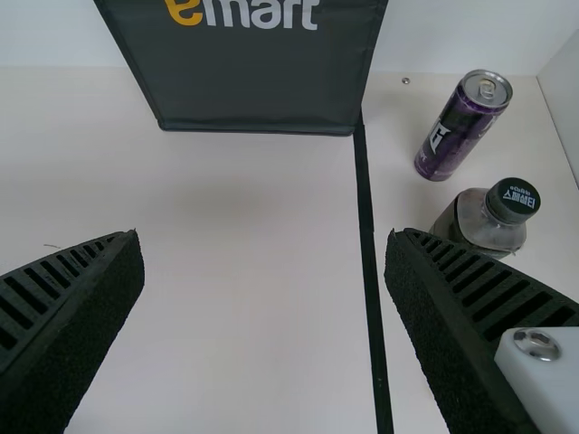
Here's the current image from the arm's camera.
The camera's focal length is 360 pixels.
**Width of the can please.**
Around 5.3 centimetres.

**how long is the can**
Around 15.5 centimetres.

**How far from the camera would you say the bag is?**
Around 41.9 centimetres.

